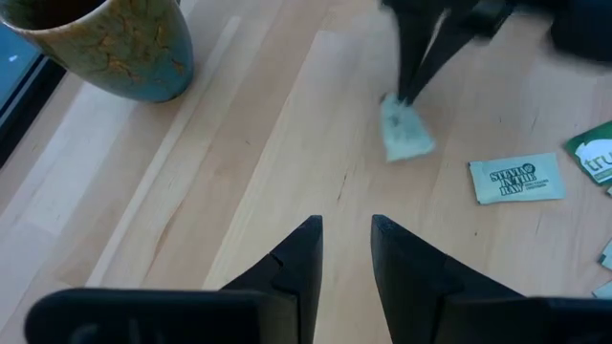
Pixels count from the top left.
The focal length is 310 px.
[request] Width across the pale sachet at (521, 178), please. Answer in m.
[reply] about 0.033 m
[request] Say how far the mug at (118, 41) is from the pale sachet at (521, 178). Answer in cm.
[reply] about 30.0 cm
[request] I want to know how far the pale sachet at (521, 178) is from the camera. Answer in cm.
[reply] about 23.0 cm
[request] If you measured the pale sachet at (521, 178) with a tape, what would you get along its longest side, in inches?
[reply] about 2.4 in
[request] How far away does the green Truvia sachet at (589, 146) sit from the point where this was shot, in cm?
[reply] about 23.0 cm
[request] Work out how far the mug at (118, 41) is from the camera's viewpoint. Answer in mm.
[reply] about 202 mm
